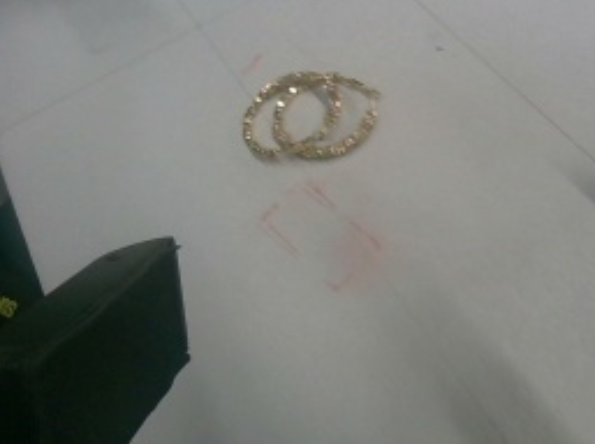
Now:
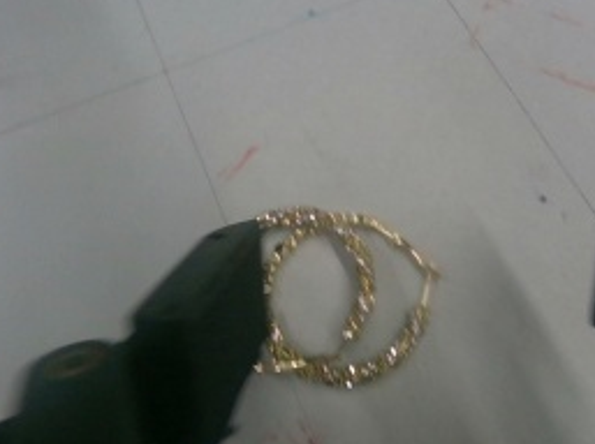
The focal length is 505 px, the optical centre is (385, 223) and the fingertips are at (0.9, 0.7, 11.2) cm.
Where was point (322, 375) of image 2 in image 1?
[316, 153]
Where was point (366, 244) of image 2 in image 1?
[334, 89]
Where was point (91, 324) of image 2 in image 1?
[174, 155]
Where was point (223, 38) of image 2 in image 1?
[231, 3]
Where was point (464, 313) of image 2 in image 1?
[397, 111]
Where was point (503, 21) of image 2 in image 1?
out of view
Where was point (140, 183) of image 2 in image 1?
[194, 85]
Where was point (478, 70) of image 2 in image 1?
out of view
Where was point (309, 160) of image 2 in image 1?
[293, 53]
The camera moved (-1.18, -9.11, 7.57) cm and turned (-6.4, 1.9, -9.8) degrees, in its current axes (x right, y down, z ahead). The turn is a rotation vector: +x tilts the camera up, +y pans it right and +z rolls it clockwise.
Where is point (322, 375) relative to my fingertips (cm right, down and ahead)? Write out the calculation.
Same point in image 1: (316, 153)
Lens distortion: small
Without the rotation = (316, 153) rotated by (6.4, -1.9, 9.8) degrees = (315, 82)
Disparity in y = 82 - 375 = -293 px
Pixels from centre = 82 - 223 = -141 px
Depth = (focal length * move down - pixels from centre * move ahead) / disparity = (505 * (-9.11) - (-141) * 7.57) / (-293) = (-4600.55 - (-1067.37)) / (-293) = -3533.18 / (-293) = 12.1 cm
Right of the camera = (x - centre x) * depth / focal length = (322 - 385) * 12.1 / 505 = -1.5 cm
Down from the camera = (y - centre y) * depth / focal length = (375 - 223) * 12.1 / 505 = 3.6 cm
From the fingertips = (right, down, depth) - fingertips = (-1.5, 3.6, 12.1) - (0.9, 0.7, 11.2) = (-2.4, 2.9, 0.9) cm
Between the fingers? no
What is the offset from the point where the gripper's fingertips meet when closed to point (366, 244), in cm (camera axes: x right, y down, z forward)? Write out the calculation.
Same point in image 1: (334, 89)
Lens distortion: small
Without the rotation = (334, 89) rotated by (6.4, -1.9, 9.8) degrees = (344, 18)
Disparity in y = 18 - 244 = -226 px
Pixels from centre = 18 - 223 = -205 px
Depth = (focal length * move down - pixels from centre * move ahead) / disparity = (505 * (-9.11) - (-205) * 7.57) / (-226) = (-4600.55 - (-1551.85)) / (-226) = -3048.7 / (-226) = 13.5 cm
Right of the camera = (x - centre x) * depth / focal length = (366 - 385) * 13.5 / 505 = -0.5 cm
Down from the camera = (y - centre y) * depth / focal length = (244 - 223) * 13.5 / 505 = 0.6 cm
From the fingertips = (right, down, depth) - fingertips = (-0.5, 0.6, 13.5) - (0.9, 0.7, 11.2) = (-1.4, -0.1, 2.3) cm
Between the fingers? no
